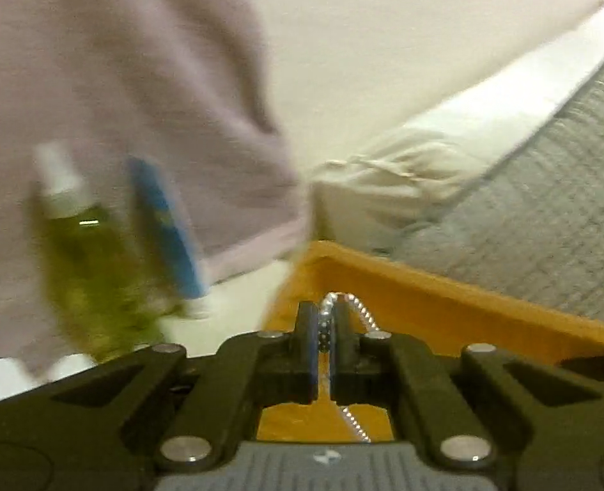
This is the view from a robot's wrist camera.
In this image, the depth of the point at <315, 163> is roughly 52.9 cm.
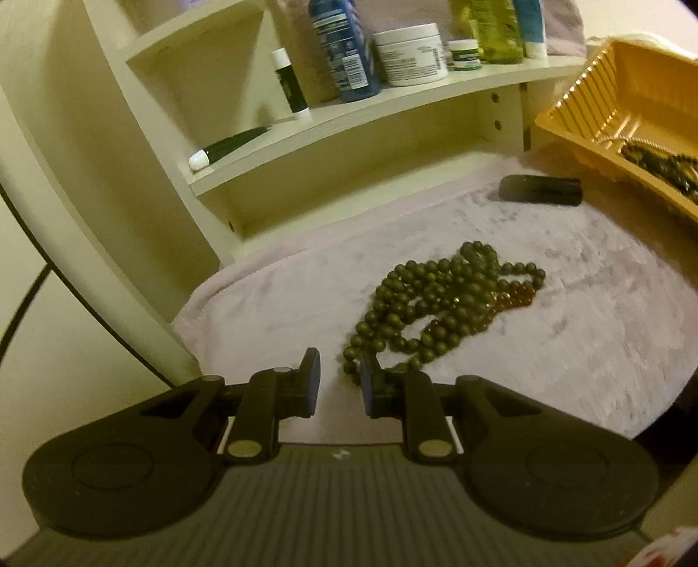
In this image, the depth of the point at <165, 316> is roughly 39.7 cm.
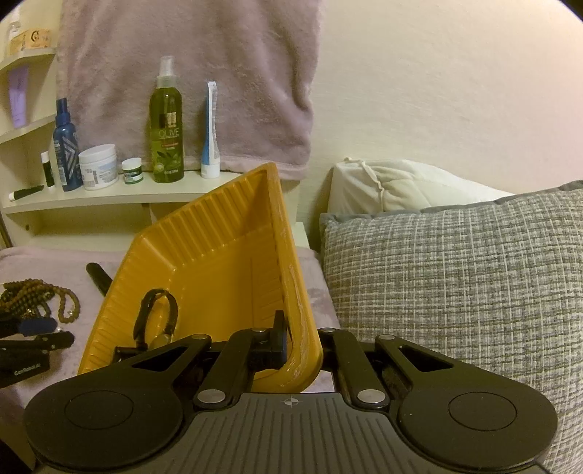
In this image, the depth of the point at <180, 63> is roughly 28.6 cm.
